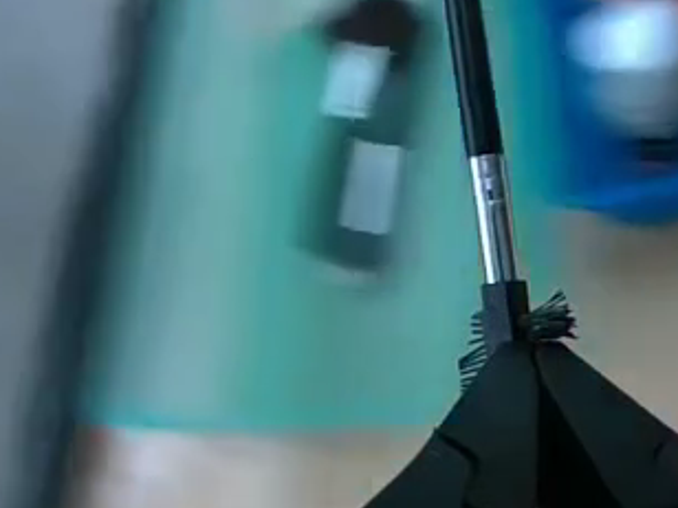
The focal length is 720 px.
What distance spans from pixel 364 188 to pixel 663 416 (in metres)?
0.18

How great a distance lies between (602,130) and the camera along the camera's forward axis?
28.2cm

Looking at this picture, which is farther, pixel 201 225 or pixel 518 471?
pixel 201 225

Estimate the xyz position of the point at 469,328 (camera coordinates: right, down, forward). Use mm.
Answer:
(58, 33, 309)

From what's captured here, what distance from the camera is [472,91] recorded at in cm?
11.2

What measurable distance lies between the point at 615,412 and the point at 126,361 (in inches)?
14.20

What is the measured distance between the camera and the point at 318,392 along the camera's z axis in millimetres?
339

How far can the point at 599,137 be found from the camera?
0.28 metres

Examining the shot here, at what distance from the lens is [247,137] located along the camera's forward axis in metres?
0.42

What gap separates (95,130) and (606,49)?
1.213 ft

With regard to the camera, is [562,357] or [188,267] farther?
[188,267]

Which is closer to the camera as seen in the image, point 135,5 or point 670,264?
point 670,264

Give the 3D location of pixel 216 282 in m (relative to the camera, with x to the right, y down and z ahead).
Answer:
(-0.062, 0.015, 0.394)

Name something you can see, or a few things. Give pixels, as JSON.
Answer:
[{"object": "thin black-handled paintbrush", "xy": [465, 67]}]

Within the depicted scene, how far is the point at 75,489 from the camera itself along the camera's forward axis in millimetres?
394

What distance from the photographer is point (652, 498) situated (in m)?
0.06

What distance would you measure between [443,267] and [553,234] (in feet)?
0.17

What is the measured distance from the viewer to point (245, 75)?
438 millimetres
